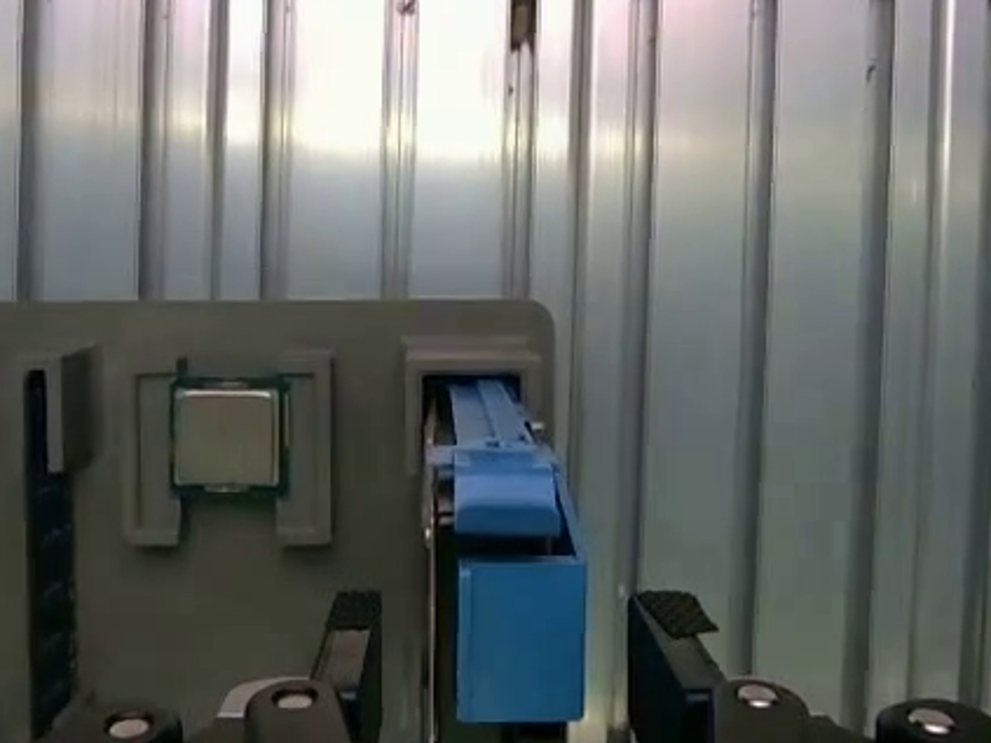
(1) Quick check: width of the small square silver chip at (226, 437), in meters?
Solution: 0.033
